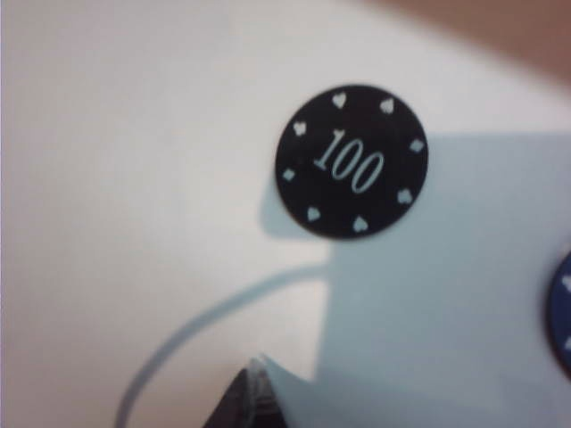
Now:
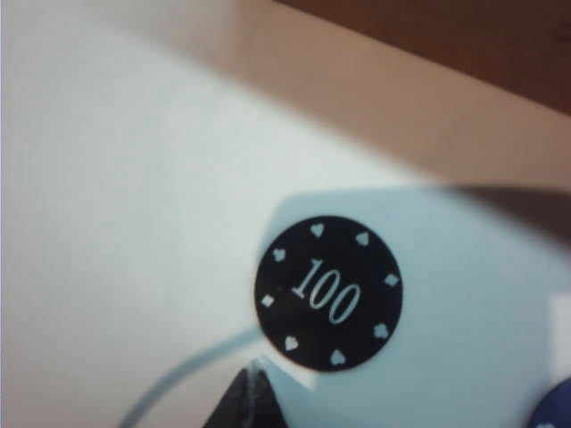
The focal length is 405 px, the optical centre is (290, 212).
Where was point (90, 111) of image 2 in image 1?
out of view
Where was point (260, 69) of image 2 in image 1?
out of view
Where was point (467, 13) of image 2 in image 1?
out of view
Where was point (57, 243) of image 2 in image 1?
[78, 102]
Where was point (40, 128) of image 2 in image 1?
out of view
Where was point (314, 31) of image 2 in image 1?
out of view
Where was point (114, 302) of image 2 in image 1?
[139, 155]
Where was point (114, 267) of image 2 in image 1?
[137, 121]
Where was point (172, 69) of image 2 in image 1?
out of view
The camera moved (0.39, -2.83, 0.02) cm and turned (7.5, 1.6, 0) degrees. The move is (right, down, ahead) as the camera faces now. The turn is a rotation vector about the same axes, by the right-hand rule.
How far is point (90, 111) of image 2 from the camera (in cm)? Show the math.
Same point in image 1: out of view, so can't triangulate
Depth by eye ≈ 14.1 cm
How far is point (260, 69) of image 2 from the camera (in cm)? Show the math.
Same point in image 1: out of view, so can't triangulate
Depth by eye ≈ 12.5 cm
